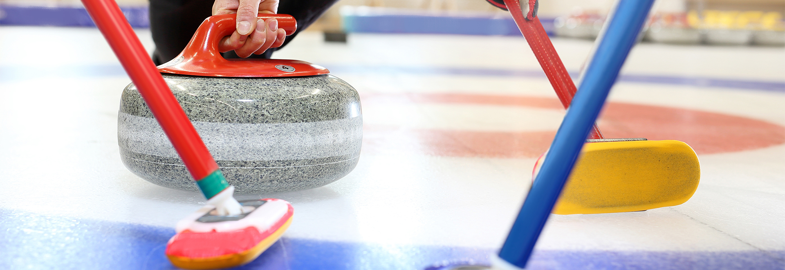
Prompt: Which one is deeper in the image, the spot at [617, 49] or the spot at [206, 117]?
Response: The spot at [206, 117] is deeper.

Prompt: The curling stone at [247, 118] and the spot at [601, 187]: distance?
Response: I'd say 42.9 cm.

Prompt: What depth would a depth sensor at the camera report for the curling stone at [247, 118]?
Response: The camera is 100.7 cm from the curling stone at [247, 118].

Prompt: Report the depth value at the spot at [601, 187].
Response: I'd estimate 105.7 cm.

